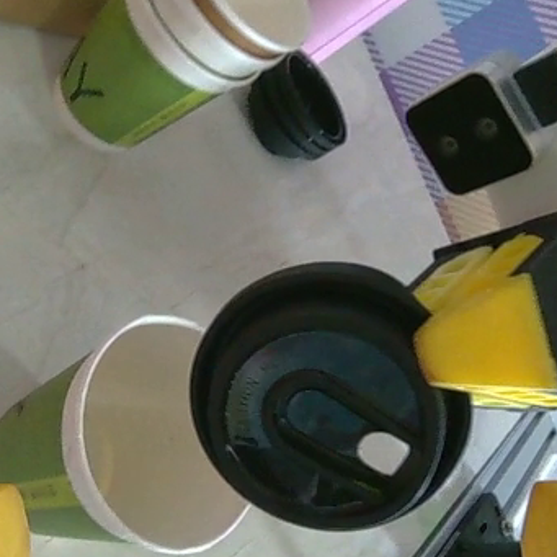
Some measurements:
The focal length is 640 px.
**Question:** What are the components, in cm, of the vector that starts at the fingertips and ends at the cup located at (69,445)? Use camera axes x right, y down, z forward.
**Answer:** (-6.7, 2.1, 11.9)

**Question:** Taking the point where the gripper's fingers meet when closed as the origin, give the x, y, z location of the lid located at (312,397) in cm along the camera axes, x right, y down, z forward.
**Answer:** (1.3, 0.1, 10.1)

